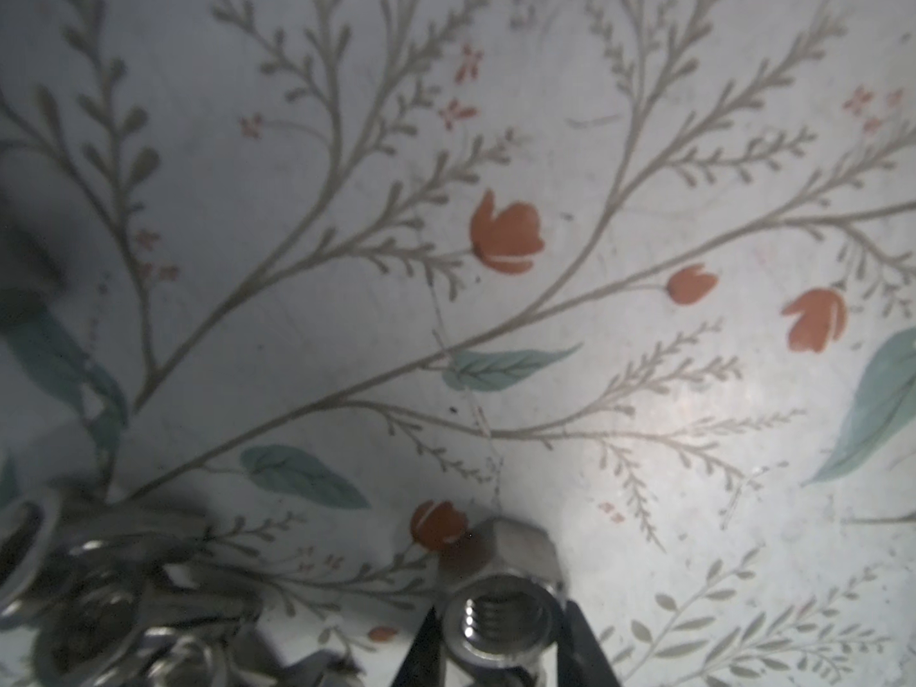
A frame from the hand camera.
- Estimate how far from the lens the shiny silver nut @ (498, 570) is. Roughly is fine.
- 0.08 m.
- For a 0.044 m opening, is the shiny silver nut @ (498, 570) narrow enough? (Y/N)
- Y.
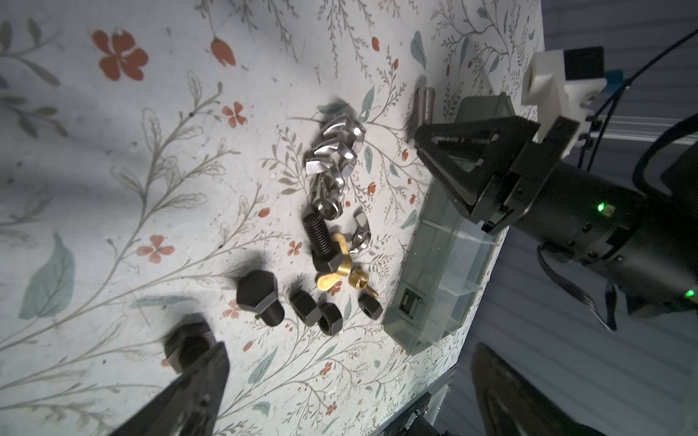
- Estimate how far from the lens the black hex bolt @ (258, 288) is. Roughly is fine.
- 0.15 m.
